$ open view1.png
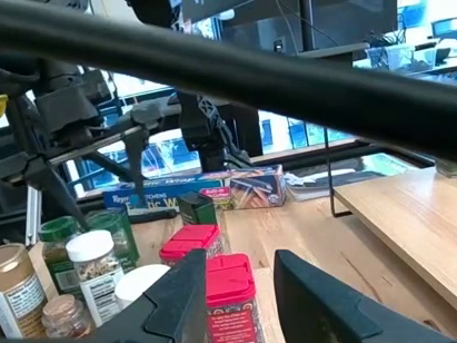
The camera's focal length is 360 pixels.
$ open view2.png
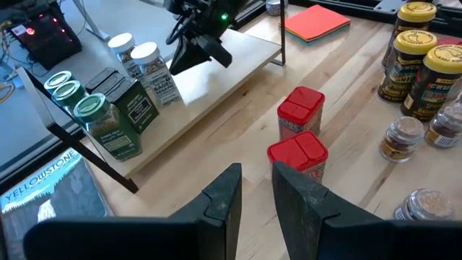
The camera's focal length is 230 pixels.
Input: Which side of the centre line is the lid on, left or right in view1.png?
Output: left
